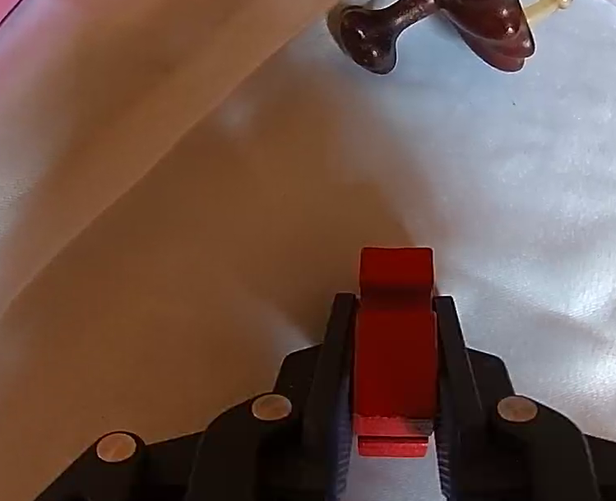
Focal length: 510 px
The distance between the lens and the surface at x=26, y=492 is 105 mm.
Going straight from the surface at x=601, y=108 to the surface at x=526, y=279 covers 72 mm.
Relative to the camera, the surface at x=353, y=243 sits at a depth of 131 mm.
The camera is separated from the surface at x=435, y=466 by 109 mm.
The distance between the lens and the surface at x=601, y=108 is 145 mm.
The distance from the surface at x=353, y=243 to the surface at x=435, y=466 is 60 mm.
